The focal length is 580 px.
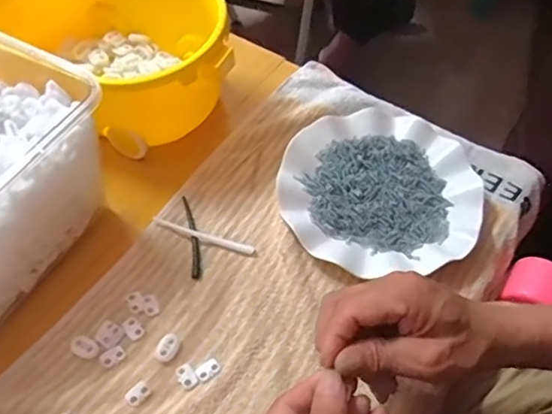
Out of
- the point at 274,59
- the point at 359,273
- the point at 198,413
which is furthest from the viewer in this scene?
the point at 274,59

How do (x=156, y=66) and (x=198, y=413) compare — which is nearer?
(x=198, y=413)

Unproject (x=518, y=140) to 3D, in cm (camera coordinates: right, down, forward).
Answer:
(55.7, -15.2, 129.3)

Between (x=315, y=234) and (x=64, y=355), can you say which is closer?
(x=64, y=355)

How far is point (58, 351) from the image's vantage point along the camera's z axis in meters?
0.455

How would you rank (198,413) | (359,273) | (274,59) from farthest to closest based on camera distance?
1. (274,59)
2. (359,273)
3. (198,413)

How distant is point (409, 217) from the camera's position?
1.715 feet

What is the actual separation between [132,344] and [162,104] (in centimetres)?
20.8

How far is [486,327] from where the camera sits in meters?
0.366

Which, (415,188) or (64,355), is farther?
(415,188)

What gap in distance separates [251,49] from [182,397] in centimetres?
39.4

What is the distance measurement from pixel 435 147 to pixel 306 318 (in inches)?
8.72

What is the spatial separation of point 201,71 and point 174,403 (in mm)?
275

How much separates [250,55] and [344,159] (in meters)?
0.184

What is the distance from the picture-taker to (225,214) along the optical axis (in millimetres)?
529

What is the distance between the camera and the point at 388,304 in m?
0.362

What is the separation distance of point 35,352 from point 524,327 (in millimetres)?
365

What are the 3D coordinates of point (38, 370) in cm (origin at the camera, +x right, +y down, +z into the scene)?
(-18.0, 12.5, 44.7)

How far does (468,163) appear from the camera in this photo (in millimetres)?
543

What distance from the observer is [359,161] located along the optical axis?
21.83 inches

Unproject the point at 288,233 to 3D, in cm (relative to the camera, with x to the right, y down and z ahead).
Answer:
(1.2, 2.3, 50.9)

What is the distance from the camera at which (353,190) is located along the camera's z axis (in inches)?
21.26

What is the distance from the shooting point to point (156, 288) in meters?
0.483
